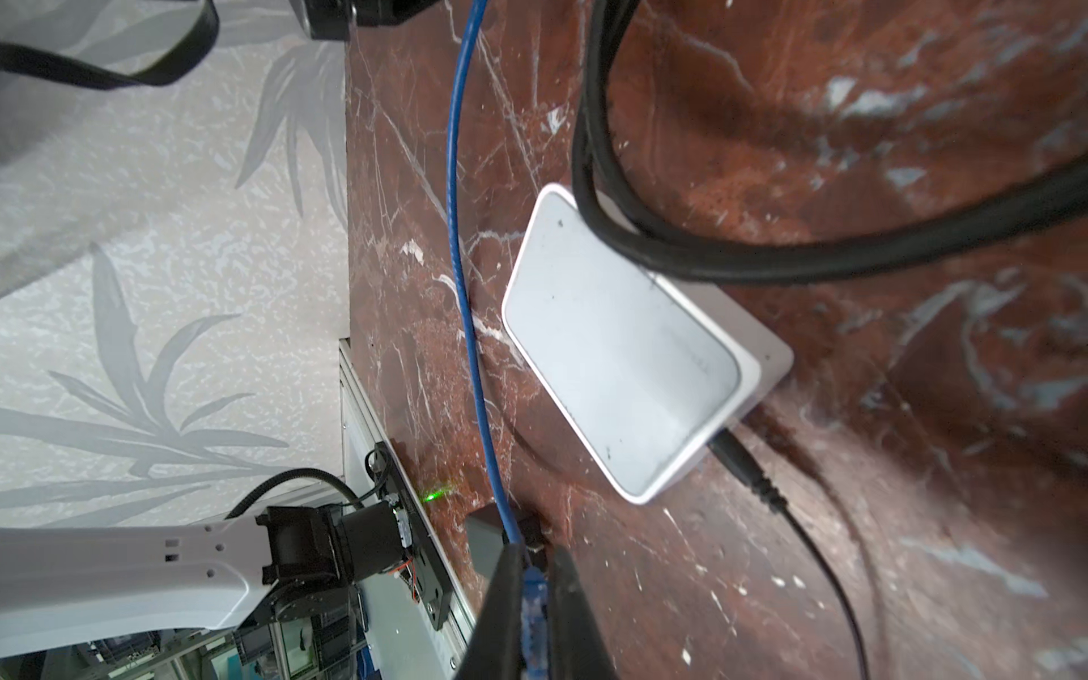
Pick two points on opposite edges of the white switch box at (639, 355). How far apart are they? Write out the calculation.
Actual size ≈ 10.3 cm
Edges: (523, 239), (717, 433)
Size in the image = sqrt((717 - 523)^2 + (433 - 239)^2) = 274 px
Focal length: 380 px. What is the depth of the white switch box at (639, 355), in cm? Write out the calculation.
Distance from the camera = focal length * actual size / size in the image = 380 * 10.3 / 274 = 14.3 cm
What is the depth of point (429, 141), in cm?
27.9
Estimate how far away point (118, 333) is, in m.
0.47
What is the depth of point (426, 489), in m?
0.38
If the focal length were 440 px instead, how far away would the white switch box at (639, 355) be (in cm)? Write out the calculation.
Distance from the camera = focal length * actual size / size in the image = 440 * 10.3 / 274 = 16.5 cm
